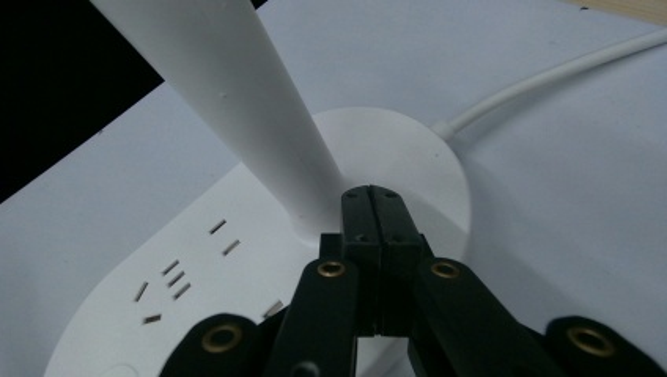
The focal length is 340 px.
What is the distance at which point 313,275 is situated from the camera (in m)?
0.066

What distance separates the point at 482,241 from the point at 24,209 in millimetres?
307

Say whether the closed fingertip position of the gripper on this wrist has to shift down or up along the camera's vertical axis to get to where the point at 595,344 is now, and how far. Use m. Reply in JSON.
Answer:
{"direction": "down", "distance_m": 0.017}

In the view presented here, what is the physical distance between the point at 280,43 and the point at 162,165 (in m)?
0.122

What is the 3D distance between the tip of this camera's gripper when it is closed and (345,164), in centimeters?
3.2

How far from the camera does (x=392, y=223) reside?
7.9 centimetres

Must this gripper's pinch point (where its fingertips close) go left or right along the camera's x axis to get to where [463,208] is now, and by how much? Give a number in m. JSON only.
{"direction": "right", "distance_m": 0.035}

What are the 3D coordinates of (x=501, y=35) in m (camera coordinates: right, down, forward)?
(0.094, -0.085, 0.189)

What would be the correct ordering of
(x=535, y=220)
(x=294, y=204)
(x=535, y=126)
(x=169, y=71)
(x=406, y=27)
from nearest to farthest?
(x=169, y=71)
(x=294, y=204)
(x=535, y=220)
(x=535, y=126)
(x=406, y=27)

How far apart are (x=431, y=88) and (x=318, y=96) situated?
0.068m

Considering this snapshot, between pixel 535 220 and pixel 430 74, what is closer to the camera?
pixel 535 220

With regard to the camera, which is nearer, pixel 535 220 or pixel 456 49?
pixel 535 220

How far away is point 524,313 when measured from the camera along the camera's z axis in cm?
12.0

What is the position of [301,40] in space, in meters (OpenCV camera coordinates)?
(-0.023, -0.108, 0.248)

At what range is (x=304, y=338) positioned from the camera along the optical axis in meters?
0.050

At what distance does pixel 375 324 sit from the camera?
77 mm

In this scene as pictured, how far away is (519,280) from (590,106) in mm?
88

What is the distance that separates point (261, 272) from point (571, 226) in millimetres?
118

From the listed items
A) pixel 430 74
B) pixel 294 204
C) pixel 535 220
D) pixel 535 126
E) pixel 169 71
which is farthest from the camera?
pixel 430 74

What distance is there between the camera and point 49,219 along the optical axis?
0.234m

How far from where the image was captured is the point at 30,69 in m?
0.266

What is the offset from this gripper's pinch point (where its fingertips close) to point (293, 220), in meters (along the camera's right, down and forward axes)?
(-0.022, 0.004, 0.003)

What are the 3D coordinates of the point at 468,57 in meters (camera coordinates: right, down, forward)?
(0.075, -0.073, 0.189)

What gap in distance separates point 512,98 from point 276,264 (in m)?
0.131

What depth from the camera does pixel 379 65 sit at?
0.209 metres

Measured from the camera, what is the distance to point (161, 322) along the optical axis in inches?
5.05

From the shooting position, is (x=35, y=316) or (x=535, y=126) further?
(x=35, y=316)
